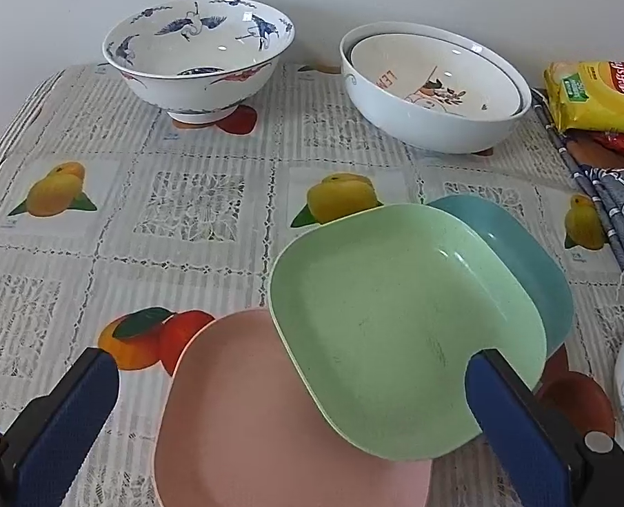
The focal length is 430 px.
3D distance between the spot at 101,105 and the spot at 607,241 ... 21.6 inches
the spot at 56,313 range from camera ... 10.1 inches
camera range to the spot at 487,410 ... 3.9 inches
